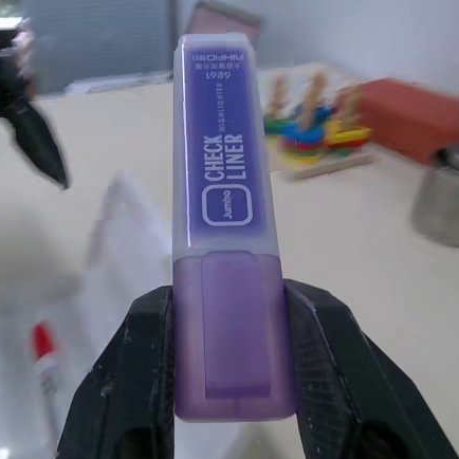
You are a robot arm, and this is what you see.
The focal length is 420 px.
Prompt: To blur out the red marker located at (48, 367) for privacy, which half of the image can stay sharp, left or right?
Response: right

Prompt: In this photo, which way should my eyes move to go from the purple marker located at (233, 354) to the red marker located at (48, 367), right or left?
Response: left

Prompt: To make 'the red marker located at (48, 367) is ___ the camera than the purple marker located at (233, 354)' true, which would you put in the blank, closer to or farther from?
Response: farther from

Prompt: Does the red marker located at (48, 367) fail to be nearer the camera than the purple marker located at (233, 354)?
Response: yes

